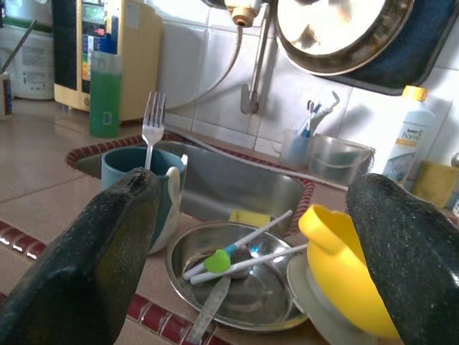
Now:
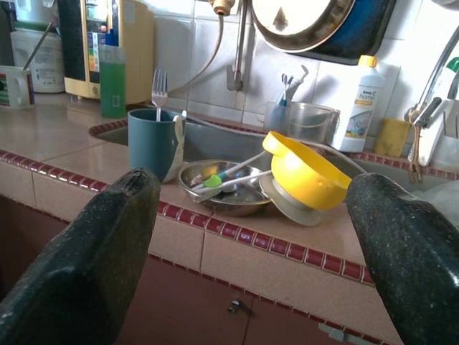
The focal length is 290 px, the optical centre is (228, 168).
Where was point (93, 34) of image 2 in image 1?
[89, 37]
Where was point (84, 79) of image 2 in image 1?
[75, 88]
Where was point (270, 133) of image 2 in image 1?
[311, 205]
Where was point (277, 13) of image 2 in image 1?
[305, 28]
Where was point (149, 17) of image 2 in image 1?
[156, 22]
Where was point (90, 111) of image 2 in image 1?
[79, 126]
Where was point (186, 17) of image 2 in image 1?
[198, 25]
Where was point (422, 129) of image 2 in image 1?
out of view
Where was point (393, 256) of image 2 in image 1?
on the gripper
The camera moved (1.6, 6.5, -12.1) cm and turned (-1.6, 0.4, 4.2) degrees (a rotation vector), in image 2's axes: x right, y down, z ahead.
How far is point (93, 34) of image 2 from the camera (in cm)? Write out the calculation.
Match in image 1: (89, 37)
Lens distortion: small
Without the rotation = (89, 37) rotated by (1.6, -0.4, -4.2) degrees = (75, 37)
Disparity in x = 75 - 93 = -18 px
Pixels from centre = 75 - 228 = -153 px
Depth = (focal length * move right - pixels from centre * move ahead) / disparity = (290 * 1.6 - (-153) * (-12.1)) / (-18) = (464 - 1851.3) / (-18) = -1387.3 / (-18) = 77.1 cm
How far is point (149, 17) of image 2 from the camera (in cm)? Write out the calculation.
Match in image 1: (156, 22)
Lens distortion: small
Without the rotation = (156, 22) rotated by (1.6, -0.4, -4.2) degrees = (142, 17)
Disparity in x = 142 - 149 = -7 px, too small to triangulate
Depth: about 82.7 cm
